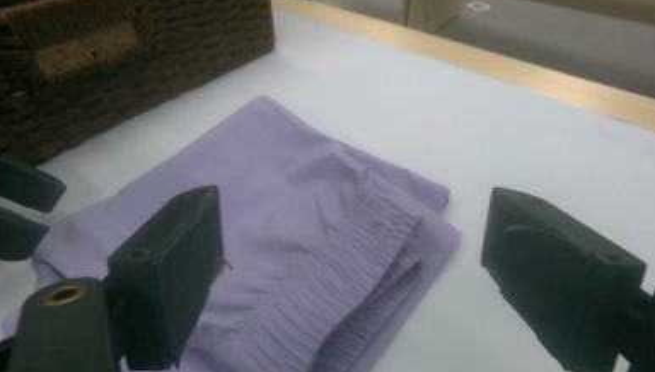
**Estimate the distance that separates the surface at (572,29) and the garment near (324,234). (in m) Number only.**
2.320

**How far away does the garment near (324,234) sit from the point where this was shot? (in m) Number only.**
0.214

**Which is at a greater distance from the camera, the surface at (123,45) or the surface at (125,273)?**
surface at (123,45)

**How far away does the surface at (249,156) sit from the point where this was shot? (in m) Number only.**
0.283

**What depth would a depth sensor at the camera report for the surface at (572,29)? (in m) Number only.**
1.953

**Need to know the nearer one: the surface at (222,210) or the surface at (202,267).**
surface at (202,267)

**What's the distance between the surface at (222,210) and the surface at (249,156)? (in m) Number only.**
0.053

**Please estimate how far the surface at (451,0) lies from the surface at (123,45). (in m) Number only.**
2.018

